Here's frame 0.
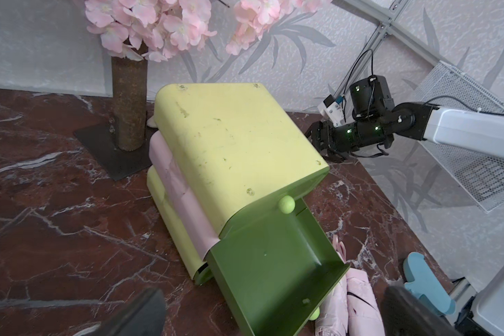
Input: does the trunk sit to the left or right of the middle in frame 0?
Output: Left
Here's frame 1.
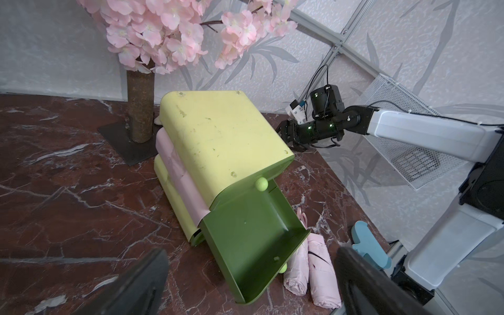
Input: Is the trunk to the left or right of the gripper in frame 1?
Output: Left
